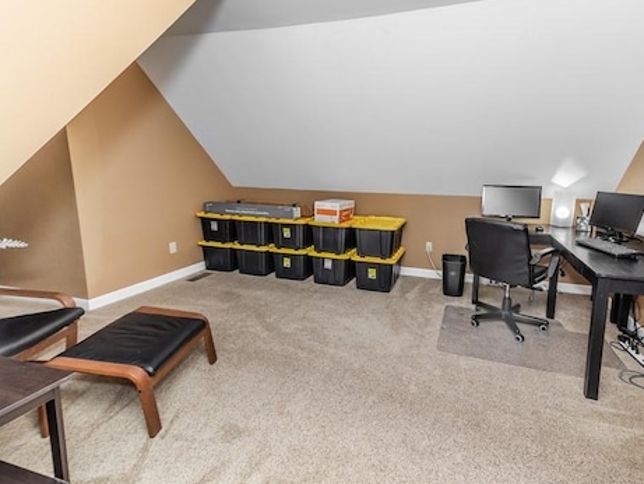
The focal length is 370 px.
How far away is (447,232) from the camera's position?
4096 millimetres

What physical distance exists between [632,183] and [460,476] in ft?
9.61

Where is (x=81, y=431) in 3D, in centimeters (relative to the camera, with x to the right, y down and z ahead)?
(-118, 94, 206)

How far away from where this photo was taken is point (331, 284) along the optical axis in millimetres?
4200

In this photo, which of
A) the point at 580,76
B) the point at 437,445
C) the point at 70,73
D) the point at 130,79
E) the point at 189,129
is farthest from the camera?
the point at 189,129

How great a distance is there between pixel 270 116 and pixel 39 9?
8.57ft

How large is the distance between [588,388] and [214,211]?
4.02 m

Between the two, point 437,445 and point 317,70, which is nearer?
point 437,445

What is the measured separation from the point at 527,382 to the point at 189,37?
3.71m

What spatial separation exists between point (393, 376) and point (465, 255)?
2.02m

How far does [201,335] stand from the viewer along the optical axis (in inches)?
97.2

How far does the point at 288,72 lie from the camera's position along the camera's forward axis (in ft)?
10.5

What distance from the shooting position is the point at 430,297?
3669mm

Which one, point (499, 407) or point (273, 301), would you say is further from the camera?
point (273, 301)

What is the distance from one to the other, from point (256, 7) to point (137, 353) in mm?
2335

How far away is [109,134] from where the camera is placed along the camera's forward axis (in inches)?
141

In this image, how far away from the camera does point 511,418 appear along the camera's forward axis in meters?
1.91

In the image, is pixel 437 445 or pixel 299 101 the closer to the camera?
pixel 437 445

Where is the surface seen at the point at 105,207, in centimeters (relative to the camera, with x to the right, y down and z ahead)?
(-196, -33, 365)

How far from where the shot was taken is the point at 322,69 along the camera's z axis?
307 centimetres

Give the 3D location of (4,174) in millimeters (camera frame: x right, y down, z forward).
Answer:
(-982, -217, 1279)

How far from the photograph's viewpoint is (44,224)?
367cm

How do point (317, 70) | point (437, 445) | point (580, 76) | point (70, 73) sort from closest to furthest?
point (70, 73) < point (437, 445) < point (580, 76) < point (317, 70)
